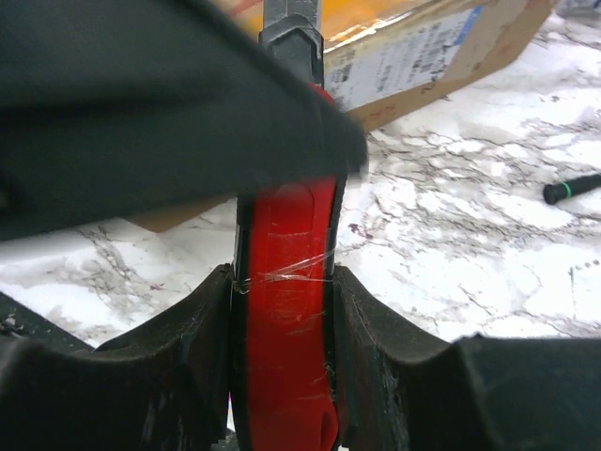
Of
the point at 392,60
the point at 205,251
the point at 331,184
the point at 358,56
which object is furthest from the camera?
the point at 205,251

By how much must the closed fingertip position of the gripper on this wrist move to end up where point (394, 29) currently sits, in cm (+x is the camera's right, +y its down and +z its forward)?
(6.9, -15.6, 10.1)

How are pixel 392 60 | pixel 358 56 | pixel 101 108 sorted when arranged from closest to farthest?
pixel 101 108
pixel 358 56
pixel 392 60

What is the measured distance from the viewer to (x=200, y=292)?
0.111 metres

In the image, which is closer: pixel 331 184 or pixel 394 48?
pixel 331 184

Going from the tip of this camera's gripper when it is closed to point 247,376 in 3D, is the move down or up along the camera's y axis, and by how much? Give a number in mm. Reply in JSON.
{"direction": "down", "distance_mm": 27}

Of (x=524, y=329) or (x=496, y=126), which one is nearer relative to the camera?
(x=524, y=329)

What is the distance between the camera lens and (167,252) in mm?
365

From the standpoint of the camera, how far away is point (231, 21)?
7.2cm

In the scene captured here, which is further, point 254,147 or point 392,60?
point 392,60

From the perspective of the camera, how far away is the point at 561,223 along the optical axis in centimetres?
33.3

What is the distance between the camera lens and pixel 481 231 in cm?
33.8

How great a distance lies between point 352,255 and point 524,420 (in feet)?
1.040

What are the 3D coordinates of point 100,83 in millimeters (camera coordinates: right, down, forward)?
(-34, -25, 62)

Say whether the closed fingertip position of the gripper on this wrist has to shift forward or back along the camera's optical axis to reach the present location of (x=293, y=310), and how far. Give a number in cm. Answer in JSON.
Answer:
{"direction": "back", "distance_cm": 3.6}

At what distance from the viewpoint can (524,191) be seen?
345mm

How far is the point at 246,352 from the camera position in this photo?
0.113m

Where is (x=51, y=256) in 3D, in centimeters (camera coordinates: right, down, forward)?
(-26.2, 3.0, 37.8)

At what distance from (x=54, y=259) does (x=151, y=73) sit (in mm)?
392

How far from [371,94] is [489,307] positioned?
21.1cm

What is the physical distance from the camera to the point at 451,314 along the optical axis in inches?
12.64

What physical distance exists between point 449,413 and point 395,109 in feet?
1.167

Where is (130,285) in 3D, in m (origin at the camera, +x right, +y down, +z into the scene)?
(-0.170, 0.056, 0.360)

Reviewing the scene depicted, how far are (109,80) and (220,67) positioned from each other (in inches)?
0.78

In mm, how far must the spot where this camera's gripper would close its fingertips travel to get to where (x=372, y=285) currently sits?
201

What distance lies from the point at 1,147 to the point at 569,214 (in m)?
0.402

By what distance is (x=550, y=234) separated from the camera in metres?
0.331
